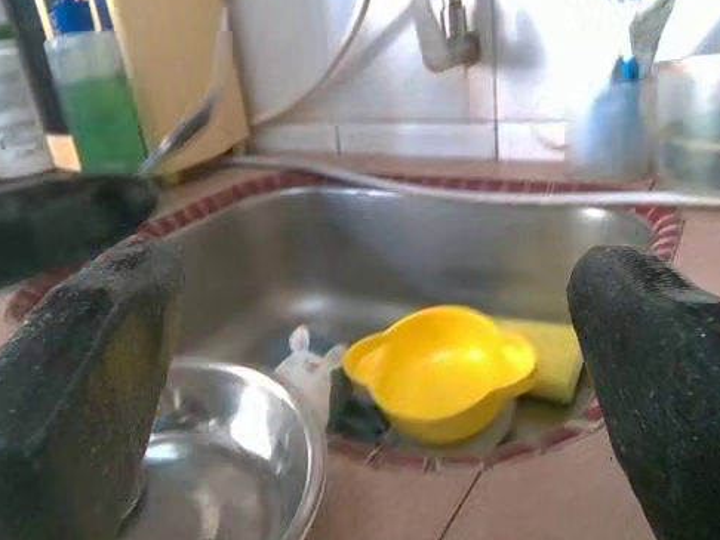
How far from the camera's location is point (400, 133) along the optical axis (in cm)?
65.2

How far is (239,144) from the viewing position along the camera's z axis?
72.8cm

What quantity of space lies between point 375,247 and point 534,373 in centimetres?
23.2

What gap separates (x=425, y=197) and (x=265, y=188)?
0.609 ft

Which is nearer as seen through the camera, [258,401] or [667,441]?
[667,441]

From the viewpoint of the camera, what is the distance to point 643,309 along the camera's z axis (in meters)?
0.08

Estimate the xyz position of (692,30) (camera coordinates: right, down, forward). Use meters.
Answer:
(0.263, -0.190, 0.474)

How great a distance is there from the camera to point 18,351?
6.3cm

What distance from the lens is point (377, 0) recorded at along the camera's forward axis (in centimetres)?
60.0

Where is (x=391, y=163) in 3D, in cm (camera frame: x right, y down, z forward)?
(3.3, -11.5, 63.6)

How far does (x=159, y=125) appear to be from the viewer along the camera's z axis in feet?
1.98

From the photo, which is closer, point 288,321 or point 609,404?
point 609,404

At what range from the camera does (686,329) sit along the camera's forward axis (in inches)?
2.82

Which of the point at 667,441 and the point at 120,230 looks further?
the point at 120,230

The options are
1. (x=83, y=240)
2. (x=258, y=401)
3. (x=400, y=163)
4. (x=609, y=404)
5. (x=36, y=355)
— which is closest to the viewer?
(x=36, y=355)

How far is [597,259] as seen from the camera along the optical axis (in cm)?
9.5

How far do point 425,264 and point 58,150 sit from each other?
48.2cm

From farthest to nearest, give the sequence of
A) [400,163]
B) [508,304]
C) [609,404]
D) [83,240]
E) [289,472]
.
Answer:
[400,163] → [508,304] → [289,472] → [83,240] → [609,404]

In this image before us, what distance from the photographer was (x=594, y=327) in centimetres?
9.2

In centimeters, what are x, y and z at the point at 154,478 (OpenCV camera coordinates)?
(-8.3, 8.4, 24.1)

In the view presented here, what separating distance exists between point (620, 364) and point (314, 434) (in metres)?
0.14

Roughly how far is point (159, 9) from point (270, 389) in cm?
50.2
